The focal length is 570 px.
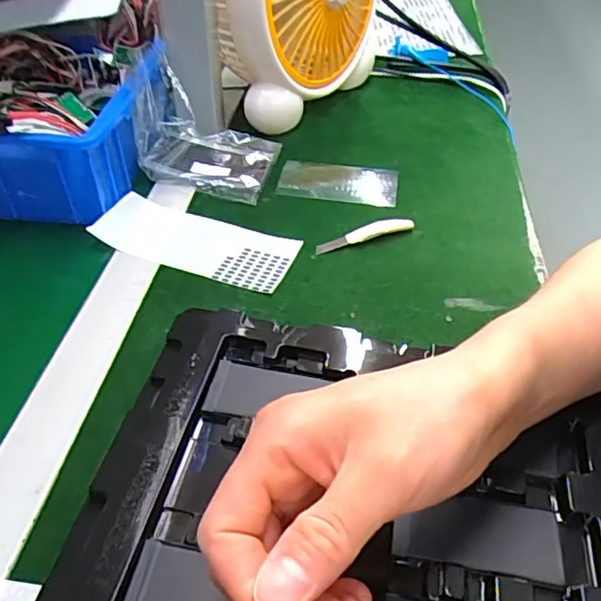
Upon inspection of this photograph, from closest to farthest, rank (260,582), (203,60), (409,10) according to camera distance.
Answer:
(260,582), (203,60), (409,10)

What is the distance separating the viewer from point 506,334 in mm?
251

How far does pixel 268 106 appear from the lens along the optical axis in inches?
22.06

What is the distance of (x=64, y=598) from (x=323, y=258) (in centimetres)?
28.9

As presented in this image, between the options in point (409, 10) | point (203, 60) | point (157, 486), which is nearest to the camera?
point (157, 486)

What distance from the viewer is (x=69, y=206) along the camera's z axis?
468 millimetres

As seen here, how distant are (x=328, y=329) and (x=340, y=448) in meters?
0.15

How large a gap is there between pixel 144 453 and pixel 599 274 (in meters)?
0.26

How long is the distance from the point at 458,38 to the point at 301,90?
32.8 cm

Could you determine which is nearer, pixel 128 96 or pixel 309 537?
pixel 309 537

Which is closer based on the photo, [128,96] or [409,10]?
[128,96]

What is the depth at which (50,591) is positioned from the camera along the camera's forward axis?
240 mm

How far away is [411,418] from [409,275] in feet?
0.83

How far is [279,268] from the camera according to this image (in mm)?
441

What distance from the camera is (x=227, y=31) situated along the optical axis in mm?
522

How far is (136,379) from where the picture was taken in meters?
0.36

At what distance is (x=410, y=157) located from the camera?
561mm

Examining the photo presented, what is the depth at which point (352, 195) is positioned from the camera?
51.0cm

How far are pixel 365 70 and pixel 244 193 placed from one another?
0.943ft

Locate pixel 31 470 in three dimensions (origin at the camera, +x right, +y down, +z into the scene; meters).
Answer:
(-0.149, 0.094, 0.313)

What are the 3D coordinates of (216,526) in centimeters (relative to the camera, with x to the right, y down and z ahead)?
(-2.8, 7.4, 18.6)

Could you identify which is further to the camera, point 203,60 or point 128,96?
point 203,60

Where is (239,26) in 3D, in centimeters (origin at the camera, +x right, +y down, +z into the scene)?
(-5.6, -24.8, 51.4)
